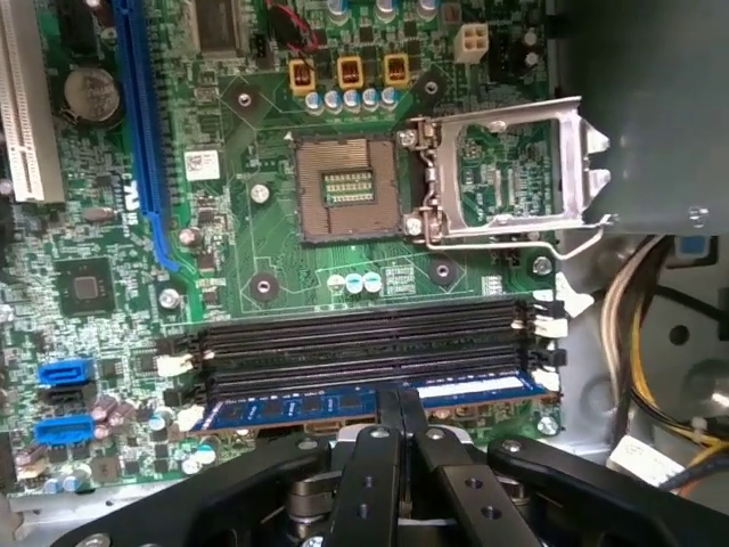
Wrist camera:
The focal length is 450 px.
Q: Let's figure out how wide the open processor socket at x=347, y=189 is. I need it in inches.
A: 1.6 in
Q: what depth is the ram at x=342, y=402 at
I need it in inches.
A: 6.8 in
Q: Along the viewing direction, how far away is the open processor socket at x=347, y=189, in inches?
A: 7.2 in
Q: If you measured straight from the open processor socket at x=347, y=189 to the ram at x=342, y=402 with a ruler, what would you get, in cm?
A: 8.4 cm
